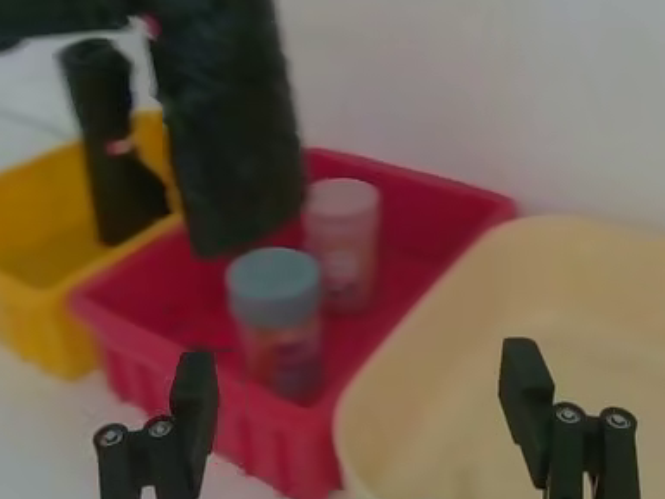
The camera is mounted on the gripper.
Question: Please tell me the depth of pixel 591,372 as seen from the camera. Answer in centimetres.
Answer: 41.2

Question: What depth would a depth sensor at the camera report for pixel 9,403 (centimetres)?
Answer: 41.4

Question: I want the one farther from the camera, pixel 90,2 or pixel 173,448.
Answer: pixel 90,2

